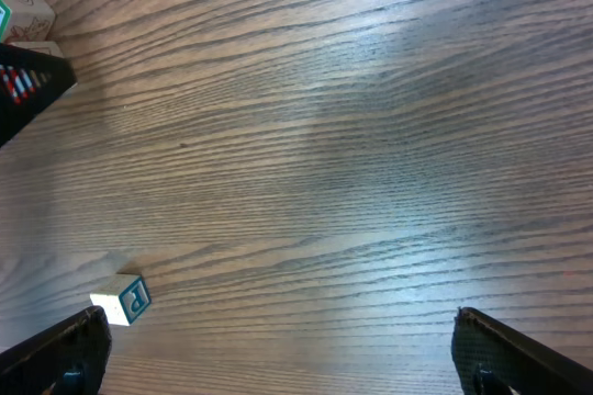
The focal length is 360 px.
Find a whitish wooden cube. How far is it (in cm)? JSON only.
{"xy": [122, 296], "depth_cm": 27.9}
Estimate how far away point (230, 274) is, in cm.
26.9
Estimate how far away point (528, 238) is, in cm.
19.0
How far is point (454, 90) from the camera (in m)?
0.174
